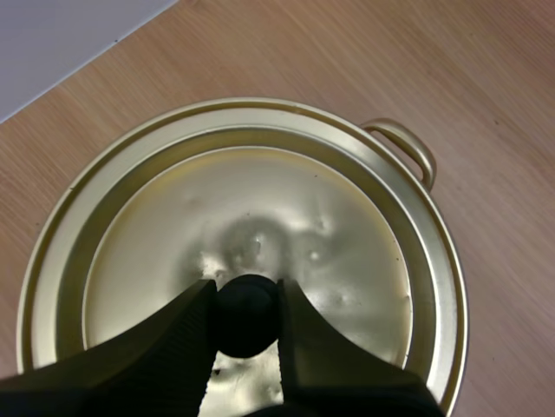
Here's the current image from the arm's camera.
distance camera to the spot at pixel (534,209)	258 mm.
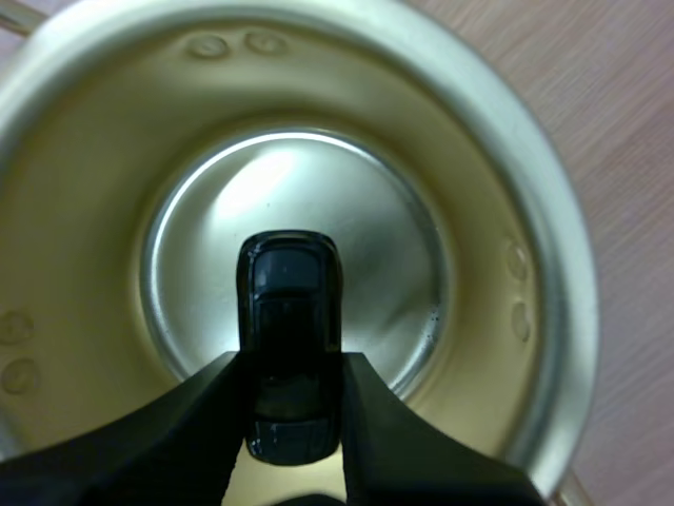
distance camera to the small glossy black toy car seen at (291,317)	105 mm.
